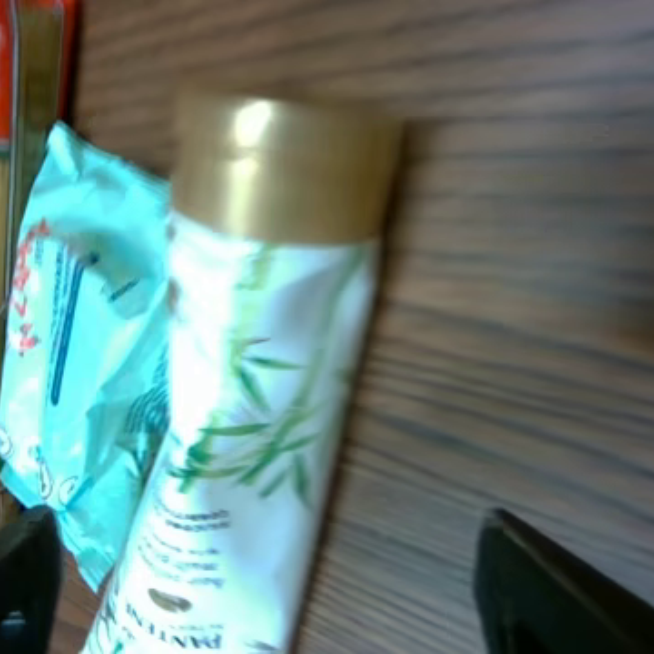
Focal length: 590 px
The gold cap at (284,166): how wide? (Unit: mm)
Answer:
26 millimetres
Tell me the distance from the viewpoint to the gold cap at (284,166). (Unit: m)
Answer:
0.112 metres
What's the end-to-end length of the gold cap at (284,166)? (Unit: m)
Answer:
0.045 metres
